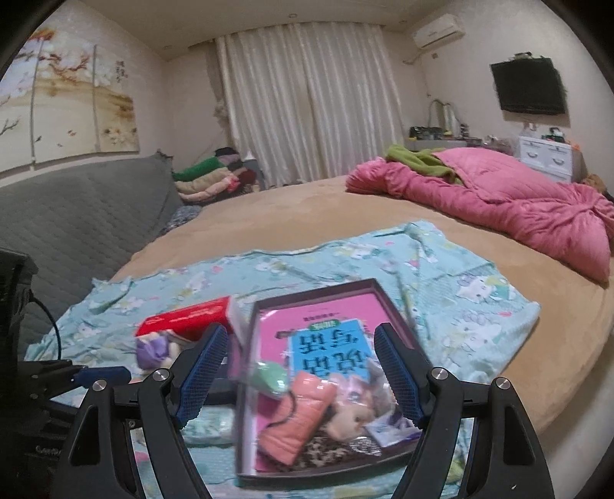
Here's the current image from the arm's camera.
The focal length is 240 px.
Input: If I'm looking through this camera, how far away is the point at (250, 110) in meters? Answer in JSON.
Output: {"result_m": 2.405}
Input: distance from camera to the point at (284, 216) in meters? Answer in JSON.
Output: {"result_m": 1.030}
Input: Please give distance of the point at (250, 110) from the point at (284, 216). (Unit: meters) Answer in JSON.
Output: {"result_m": 2.221}
